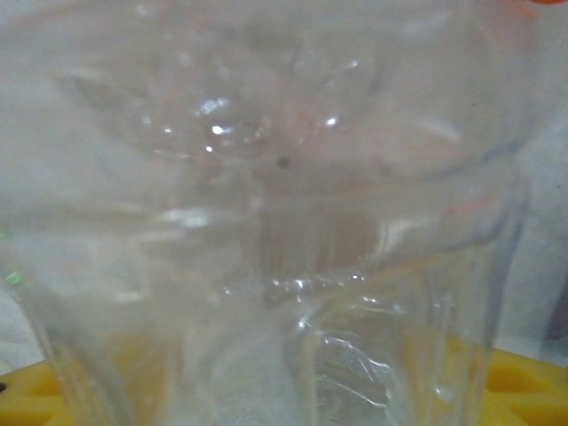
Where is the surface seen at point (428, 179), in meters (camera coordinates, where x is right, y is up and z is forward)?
(0.042, 0.010, 0.099)

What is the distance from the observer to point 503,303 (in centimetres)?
10.2

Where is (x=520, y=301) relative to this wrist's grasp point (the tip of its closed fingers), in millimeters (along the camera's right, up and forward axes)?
(69, 9, 9)

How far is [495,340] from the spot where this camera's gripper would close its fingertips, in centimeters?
6.6

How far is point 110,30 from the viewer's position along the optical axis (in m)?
0.085

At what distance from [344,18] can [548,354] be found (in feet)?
0.375

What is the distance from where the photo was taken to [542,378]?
0.207ft

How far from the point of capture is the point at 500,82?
8.5 cm

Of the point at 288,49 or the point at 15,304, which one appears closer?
the point at 288,49

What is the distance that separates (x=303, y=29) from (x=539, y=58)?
57 millimetres

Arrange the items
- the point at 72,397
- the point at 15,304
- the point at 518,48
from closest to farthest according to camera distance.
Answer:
1. the point at 72,397
2. the point at 518,48
3. the point at 15,304

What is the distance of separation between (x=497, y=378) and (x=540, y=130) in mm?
62

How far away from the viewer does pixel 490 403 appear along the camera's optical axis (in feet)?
0.184

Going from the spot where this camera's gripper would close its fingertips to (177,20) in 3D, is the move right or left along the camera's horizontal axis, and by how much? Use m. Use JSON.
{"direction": "left", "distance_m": 0.026}

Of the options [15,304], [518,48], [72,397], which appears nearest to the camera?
[72,397]

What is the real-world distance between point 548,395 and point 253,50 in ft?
0.302

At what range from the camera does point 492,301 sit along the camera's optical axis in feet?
0.334

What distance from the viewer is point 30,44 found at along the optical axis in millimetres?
87

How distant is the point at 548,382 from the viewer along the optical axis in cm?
6.2

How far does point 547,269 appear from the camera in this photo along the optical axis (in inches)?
3.87

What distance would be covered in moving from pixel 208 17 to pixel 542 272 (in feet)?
0.373

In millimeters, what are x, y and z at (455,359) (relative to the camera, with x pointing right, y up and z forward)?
(36, -30, 71)

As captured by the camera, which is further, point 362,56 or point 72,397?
point 362,56

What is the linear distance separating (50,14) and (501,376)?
13.0 cm

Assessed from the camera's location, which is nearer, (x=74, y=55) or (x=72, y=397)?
(x=72, y=397)

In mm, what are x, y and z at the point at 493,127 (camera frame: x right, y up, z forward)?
(55, 22, 88)
